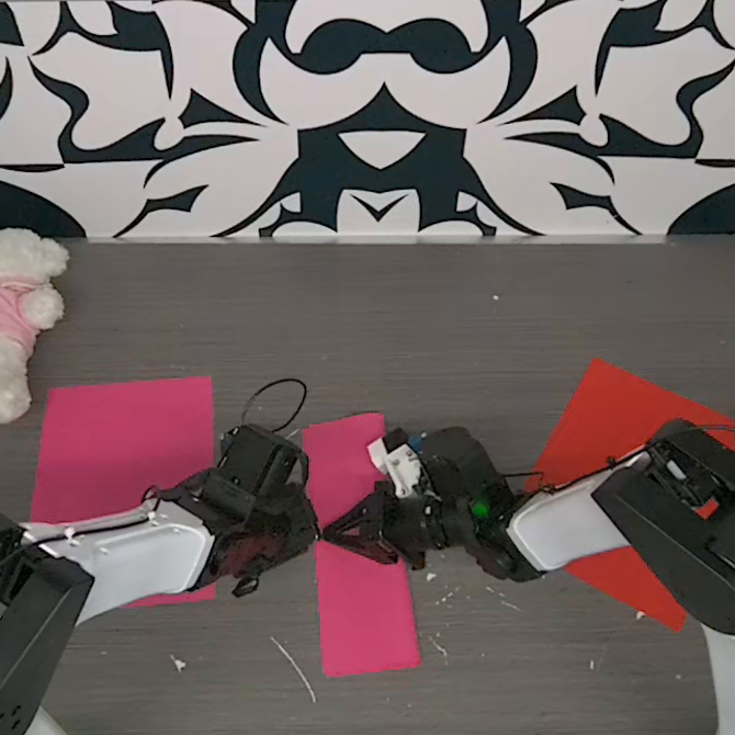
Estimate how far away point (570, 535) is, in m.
0.673
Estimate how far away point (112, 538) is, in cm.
56.4
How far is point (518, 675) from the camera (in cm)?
85.1
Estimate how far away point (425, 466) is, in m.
0.814
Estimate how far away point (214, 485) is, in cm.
73.8
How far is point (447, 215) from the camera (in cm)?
124.0
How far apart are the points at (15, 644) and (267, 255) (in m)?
0.854
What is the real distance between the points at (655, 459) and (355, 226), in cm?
72.2
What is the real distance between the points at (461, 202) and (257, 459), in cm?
62.3
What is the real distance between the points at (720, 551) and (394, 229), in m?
0.797
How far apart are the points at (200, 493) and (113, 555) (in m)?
0.195
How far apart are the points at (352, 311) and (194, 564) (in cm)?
56.4
